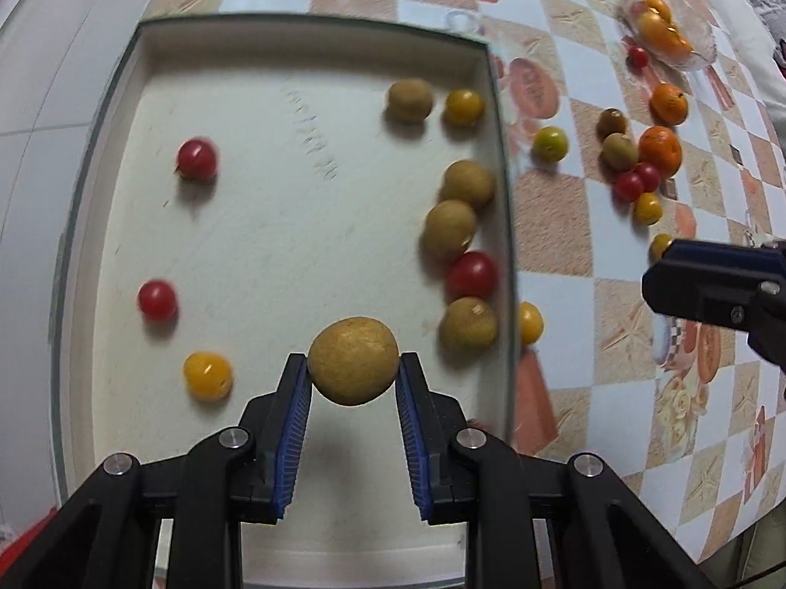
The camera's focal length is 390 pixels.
Query: If the goal is to get the yellow tomato at column 205, row 370 farther from the photo's vertical midline, should I tap its right or left side? Return JSON.
Result: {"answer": "right"}
Query: Looking from the bottom of the picture upward, is the smaller red tomato at column 474, row 270 seen later than the yellow tomato at column 205, row 370? Return JSON.
Result: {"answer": "yes"}
Query: Would the claim 'the yellow tomato at column 205, row 370 sits to the left of the smaller red tomato at column 474, row 270 from the camera's view' be a mistake? Return JSON.
Result: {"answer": "no"}
Query: With a gradient filter shading the upper part of the frame, which of the smaller red tomato at column 474, row 270 or the yellow tomato at column 205, row 370 receives heavier shading? Return JSON.
Result: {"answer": "the smaller red tomato"}
